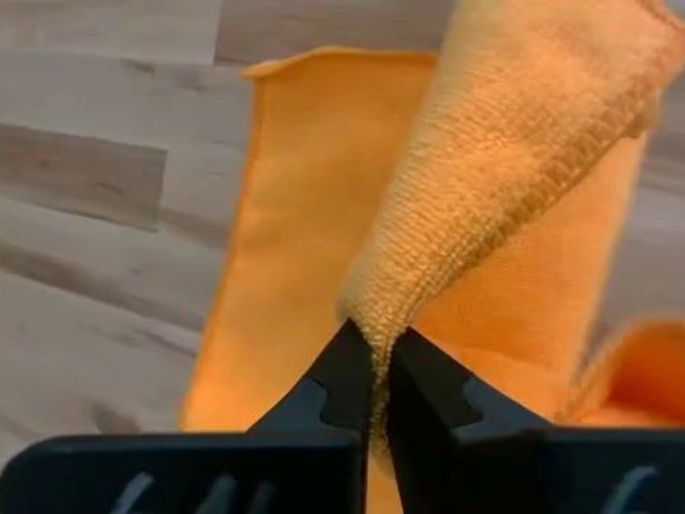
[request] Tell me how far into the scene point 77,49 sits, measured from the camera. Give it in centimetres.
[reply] ~25.5 cm
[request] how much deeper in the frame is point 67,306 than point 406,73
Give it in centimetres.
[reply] ~6.6 cm
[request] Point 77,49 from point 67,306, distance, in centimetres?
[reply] ~14.5 cm
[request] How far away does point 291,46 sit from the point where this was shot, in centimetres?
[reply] ~21.3 cm
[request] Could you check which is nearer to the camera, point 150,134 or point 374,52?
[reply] Point 374,52
